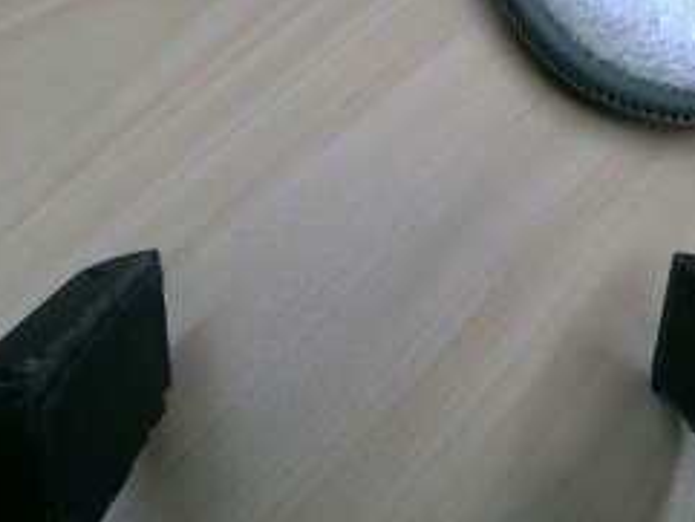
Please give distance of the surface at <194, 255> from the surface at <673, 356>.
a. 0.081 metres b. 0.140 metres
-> a.
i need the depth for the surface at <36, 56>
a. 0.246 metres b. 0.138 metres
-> b.
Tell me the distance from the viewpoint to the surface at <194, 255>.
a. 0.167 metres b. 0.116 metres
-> b.
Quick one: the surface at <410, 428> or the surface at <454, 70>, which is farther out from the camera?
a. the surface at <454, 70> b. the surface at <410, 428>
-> a.
